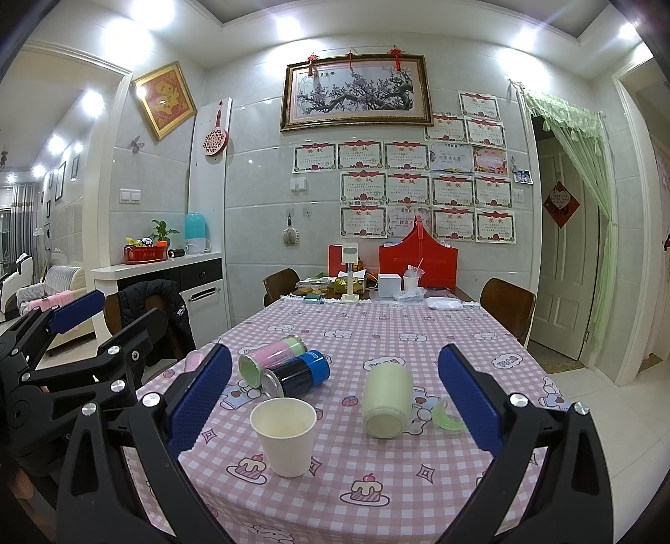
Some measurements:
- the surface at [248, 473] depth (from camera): 0.8 ft.
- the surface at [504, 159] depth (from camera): 4.0 ft.
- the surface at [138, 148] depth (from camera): 3.7 ft.
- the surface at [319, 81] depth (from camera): 4.5 ft.
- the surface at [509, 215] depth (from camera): 4.2 ft.
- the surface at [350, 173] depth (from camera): 4.8 ft.
